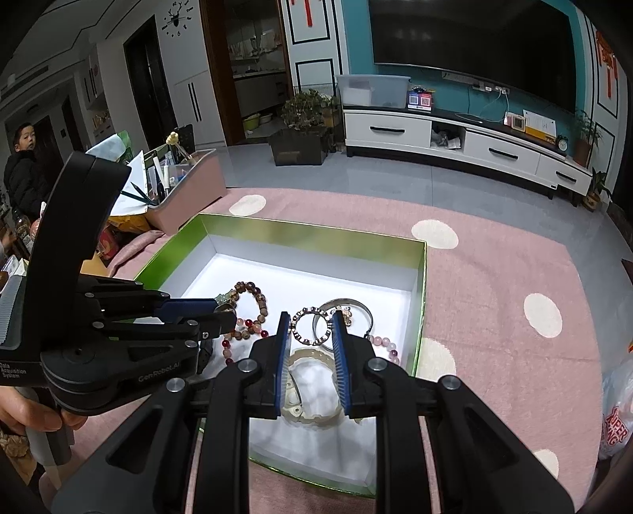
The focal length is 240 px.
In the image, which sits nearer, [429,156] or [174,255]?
[174,255]

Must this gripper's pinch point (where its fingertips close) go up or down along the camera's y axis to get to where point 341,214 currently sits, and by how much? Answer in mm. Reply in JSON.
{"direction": "up", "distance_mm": 105}

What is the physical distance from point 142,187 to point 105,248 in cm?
15.2

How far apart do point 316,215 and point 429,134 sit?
1.433 m

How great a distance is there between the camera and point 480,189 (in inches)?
50.10

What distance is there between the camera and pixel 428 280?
266mm

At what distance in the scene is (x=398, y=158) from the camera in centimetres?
158.3

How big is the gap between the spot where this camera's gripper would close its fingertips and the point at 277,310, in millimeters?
139

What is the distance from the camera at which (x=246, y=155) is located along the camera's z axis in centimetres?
207.0

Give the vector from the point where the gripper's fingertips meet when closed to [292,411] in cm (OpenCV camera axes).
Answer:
(-1.6, 7.6, 2.1)

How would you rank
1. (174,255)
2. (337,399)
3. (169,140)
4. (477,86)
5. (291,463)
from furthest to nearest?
(477,86) → (169,140) → (174,255) → (337,399) → (291,463)

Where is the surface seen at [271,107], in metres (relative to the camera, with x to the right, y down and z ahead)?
(-0.608, -2.204, 3.071)

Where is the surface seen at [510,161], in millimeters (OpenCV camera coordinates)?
(1348, -653, 1160)

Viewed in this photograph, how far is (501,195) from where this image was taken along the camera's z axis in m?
1.213

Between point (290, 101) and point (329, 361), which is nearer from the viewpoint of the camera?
point (329, 361)

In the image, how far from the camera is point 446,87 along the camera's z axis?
1.274 meters

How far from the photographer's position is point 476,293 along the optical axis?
24.1 centimetres

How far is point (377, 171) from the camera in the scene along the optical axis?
1.516m

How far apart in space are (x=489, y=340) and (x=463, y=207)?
47.86 inches

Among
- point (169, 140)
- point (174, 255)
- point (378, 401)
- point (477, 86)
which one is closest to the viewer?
point (378, 401)

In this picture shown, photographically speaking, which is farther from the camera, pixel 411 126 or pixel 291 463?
pixel 411 126

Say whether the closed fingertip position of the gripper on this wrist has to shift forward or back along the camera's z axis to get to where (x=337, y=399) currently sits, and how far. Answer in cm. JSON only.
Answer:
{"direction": "forward", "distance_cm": 5.3}

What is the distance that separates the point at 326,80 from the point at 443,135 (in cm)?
100.8

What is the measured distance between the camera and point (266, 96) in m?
2.859

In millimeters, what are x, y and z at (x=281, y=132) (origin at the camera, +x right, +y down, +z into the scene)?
(-241, -958, 1691)

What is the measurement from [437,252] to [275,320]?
8.83 inches

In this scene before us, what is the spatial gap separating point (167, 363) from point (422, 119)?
5.611 feet
